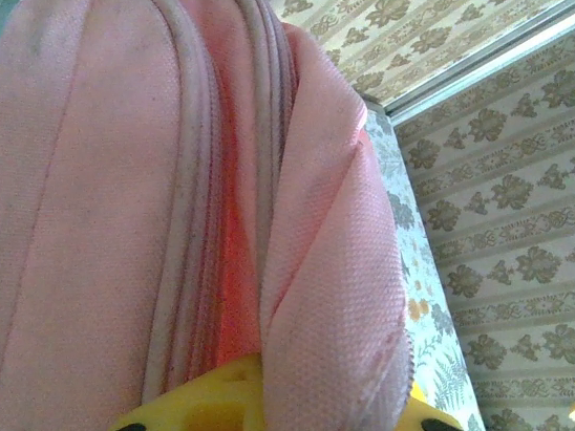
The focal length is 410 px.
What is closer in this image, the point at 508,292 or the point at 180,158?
the point at 180,158

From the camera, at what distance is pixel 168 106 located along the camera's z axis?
113mm

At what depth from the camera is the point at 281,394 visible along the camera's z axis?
2.37 inches

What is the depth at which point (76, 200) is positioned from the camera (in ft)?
0.35

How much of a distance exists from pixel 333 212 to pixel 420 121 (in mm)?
906

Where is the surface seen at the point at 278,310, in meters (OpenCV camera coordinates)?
(-0.002, 0.016, 0.068)

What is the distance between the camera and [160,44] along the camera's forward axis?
12.0 centimetres

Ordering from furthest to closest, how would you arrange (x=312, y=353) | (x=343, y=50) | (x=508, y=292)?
(x=508, y=292) > (x=343, y=50) > (x=312, y=353)

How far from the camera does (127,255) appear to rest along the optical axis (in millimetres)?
99

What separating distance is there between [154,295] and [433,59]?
2.700ft

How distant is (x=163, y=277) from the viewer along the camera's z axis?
9.6cm

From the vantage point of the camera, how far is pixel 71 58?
0.393ft

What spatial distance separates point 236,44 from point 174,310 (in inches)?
2.93

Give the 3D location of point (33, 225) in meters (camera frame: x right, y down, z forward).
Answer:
(-0.066, 0.003, 0.103)

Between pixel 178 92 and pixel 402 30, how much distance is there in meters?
0.67

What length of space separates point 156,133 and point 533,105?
0.83 meters

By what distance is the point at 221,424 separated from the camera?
0.07 meters

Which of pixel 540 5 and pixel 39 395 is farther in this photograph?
pixel 540 5

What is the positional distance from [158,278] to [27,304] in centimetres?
3.4

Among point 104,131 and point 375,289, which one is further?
point 104,131

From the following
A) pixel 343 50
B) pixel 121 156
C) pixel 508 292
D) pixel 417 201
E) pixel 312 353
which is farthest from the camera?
pixel 417 201

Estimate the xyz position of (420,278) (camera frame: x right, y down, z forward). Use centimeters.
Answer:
(24.2, 11.5, 75.1)

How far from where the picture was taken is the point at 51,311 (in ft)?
0.32
